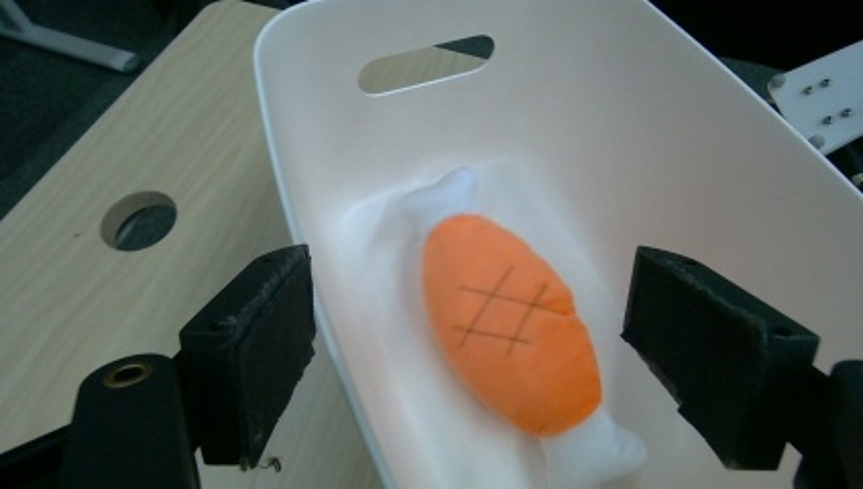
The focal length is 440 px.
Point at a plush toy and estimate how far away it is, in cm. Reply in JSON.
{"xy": [511, 331], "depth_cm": 22.7}
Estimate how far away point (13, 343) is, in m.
0.259
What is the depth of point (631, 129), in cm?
24.2
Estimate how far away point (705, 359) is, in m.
0.077
